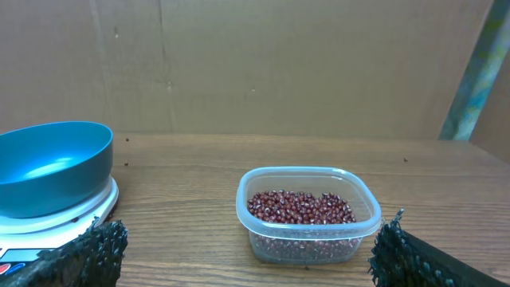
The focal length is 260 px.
Pushed sideways the long way to the frame's border, which border does the blue bowl at <56, 154> hit, left or right? Return JSON.
Answer: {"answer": "right"}
Which way should the blue bowl at <56, 154> slide to get farther from the centre of the photo, left or right? Return JSON.
Answer: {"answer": "left"}
